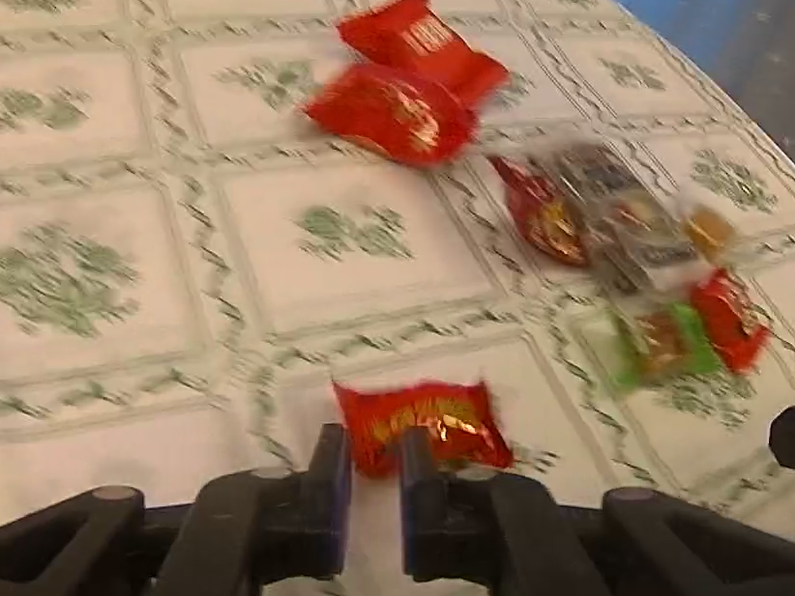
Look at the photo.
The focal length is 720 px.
### Is the small red packet @ column 398, row 115 small enough across to fit a 6 cm opening?
a. Yes b. No
a

### Need the small red packet @ column 398, row 115's length.
a. 5.5 cm b. 2.5 cm c. 3.7 cm
a

### Please tell me the depth of the small red packet @ column 398, row 115 as seen from the camera.
a. 26.3 cm b. 75.9 cm c. 15.4 cm d. 44.6 cm
a

